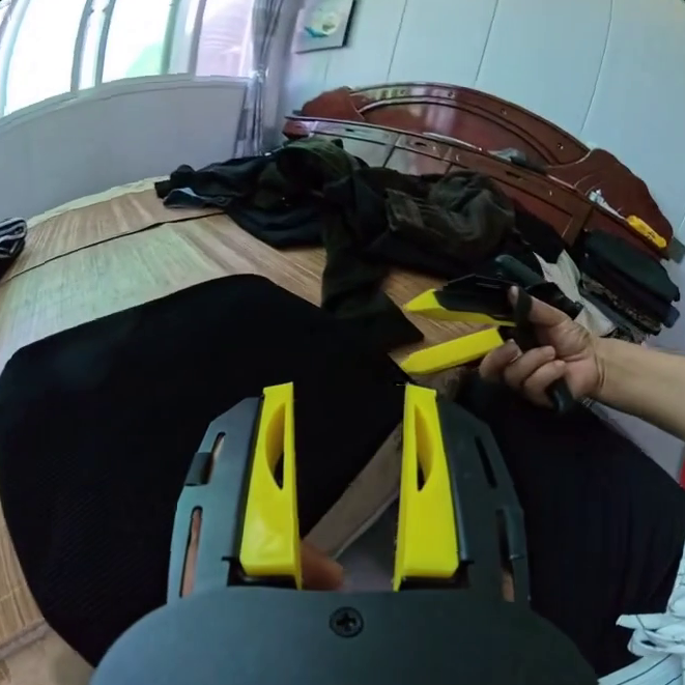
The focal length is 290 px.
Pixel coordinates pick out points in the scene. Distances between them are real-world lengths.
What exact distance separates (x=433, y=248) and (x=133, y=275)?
2.267 feet

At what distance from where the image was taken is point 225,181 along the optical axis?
0.925 metres

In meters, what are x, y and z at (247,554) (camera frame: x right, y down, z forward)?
(-0.024, 0.049, 0.054)

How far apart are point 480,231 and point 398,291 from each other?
31.8 centimetres

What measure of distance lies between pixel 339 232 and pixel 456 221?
0.311 m

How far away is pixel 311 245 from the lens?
0.762 metres

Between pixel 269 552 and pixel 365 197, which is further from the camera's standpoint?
pixel 365 197

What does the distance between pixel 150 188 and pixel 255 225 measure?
1.012 metres

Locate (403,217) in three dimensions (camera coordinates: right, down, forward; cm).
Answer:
(14.8, -31.7, 69.4)

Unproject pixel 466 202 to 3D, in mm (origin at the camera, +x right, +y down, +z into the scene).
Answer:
(373, -444, 809)

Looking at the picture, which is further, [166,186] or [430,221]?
[166,186]

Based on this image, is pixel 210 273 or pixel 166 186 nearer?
pixel 210 273

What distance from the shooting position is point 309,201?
866 millimetres

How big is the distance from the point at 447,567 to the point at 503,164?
71.74 inches

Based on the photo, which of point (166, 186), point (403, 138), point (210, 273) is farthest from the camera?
point (403, 138)

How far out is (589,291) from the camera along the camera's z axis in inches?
34.73

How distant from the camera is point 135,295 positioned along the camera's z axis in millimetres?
478

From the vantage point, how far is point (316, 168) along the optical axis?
0.783 meters

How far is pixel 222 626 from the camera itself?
3.4 cm

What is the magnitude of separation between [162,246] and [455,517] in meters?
0.832

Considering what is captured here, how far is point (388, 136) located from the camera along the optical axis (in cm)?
172.6

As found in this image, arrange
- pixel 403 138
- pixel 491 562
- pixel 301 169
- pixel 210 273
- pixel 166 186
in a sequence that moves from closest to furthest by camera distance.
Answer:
pixel 491 562 < pixel 210 273 < pixel 301 169 < pixel 166 186 < pixel 403 138

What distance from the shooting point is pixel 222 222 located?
0.829 meters
